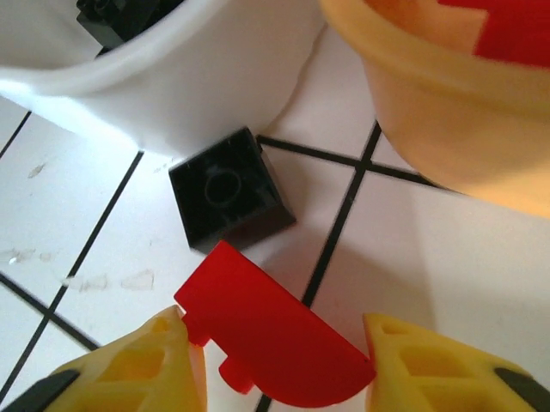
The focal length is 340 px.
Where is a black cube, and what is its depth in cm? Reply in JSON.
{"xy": [229, 201], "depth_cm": 10.5}
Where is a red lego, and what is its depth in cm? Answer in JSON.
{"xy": [281, 349], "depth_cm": 7.4}
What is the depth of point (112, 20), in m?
0.169
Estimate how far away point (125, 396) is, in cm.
5.8
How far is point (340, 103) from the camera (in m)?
0.131
